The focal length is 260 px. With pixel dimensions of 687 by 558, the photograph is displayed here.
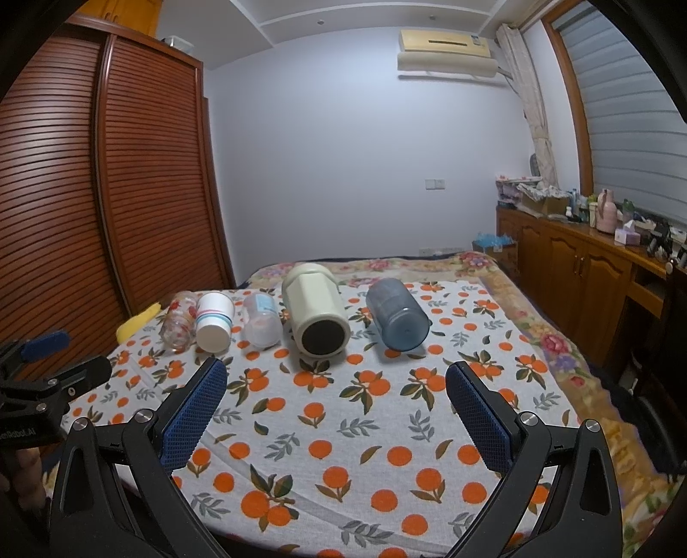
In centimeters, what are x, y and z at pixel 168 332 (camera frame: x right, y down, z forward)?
(-26.3, 7.5, 35.2)

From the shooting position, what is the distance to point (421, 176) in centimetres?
202.9

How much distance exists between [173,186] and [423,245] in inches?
78.10

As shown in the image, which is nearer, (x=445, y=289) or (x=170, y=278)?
(x=445, y=289)

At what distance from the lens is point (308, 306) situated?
32.0 centimetres

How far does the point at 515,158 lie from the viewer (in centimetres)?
179.6

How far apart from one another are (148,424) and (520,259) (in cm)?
218.5

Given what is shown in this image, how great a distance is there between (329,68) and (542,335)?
2436mm

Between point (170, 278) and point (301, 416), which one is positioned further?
point (170, 278)

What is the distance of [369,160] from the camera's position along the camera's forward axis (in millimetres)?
2040

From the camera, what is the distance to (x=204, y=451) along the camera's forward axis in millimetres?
196

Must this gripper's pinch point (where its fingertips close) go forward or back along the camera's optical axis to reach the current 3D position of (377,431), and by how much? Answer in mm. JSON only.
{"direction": "forward", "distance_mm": 86}

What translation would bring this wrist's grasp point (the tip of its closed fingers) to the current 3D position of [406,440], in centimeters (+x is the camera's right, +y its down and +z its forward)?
(6.2, 10.2, 7.1)

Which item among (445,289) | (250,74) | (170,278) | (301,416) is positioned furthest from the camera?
(250,74)

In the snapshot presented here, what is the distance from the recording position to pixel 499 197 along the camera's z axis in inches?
76.94

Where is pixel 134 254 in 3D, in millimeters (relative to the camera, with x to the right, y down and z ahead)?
(-773, -117, 794)

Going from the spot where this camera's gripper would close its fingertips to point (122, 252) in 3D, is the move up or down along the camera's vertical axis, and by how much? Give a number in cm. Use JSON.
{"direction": "up", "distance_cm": 15.8}

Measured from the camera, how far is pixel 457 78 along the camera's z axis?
161.7 centimetres

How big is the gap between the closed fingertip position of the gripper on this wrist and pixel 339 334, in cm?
19.0

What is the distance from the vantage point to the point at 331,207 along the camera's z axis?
88.15 inches

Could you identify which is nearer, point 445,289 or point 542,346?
point 445,289

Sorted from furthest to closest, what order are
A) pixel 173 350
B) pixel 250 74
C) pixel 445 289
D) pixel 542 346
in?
pixel 250 74 → pixel 542 346 → pixel 445 289 → pixel 173 350

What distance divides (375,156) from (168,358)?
2.140 metres

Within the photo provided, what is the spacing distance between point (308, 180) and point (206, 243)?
3.954 feet

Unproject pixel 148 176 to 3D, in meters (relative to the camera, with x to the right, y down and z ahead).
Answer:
(-0.789, -0.458, 0.837)

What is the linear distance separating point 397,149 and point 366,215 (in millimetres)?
648

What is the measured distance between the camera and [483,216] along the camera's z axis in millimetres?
2061
